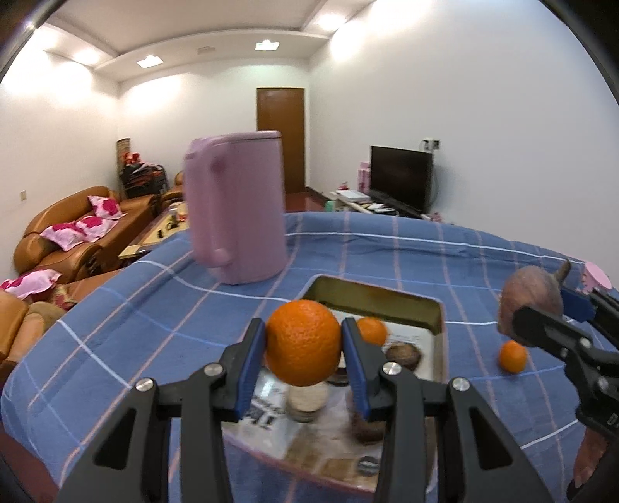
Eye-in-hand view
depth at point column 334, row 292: 10.9 inches.
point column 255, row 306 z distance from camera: 11.6 inches.
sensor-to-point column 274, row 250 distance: 14.2 inches.
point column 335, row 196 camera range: 91.3 inches.
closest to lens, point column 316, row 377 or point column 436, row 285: Point column 316, row 377.
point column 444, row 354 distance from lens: 6.7 inches.
